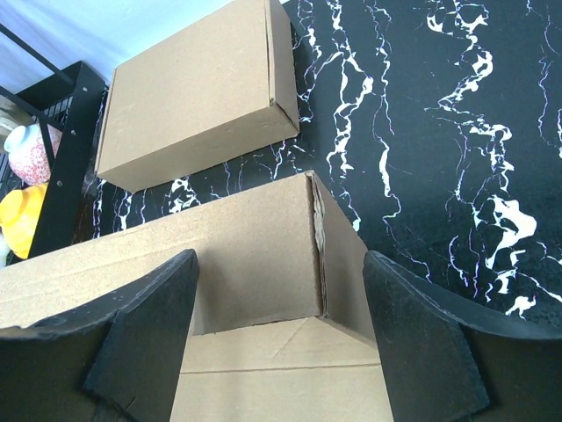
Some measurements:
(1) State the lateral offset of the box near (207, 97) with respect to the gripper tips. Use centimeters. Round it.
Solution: It comes to 8 cm to the left.
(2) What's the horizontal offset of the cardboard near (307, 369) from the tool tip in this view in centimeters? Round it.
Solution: 2 cm to the right.
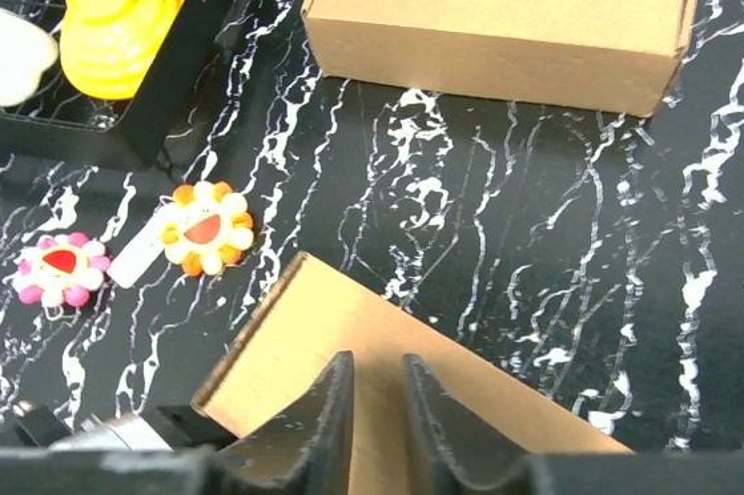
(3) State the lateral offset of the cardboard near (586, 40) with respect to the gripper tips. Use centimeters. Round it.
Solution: It comes to 13 cm to the right.
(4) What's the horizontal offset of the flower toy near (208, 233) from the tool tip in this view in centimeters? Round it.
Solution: 13 cm to the left.
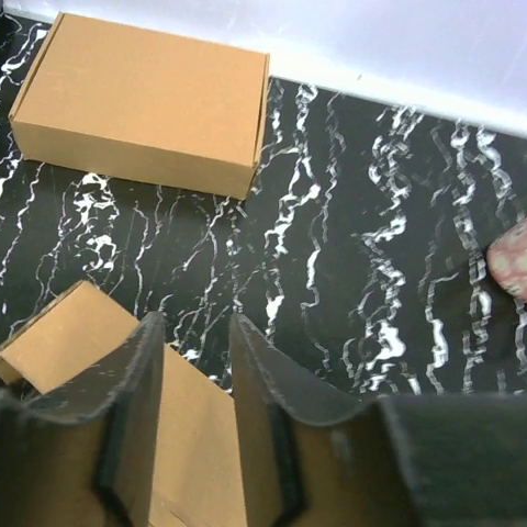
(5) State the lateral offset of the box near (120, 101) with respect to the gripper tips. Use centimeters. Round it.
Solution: It comes to 8 cm to the left.
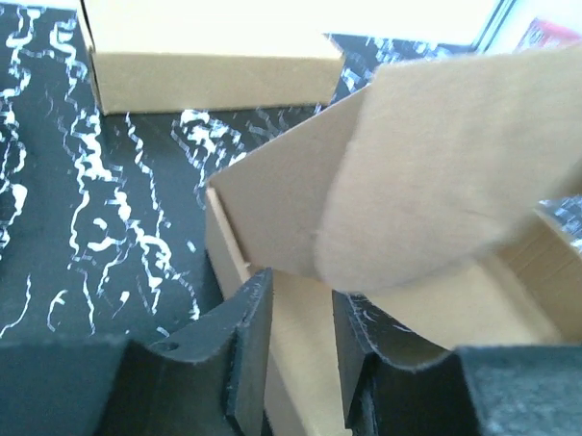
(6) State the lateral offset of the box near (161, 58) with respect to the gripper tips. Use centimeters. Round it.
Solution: It comes to 14 cm to the left.
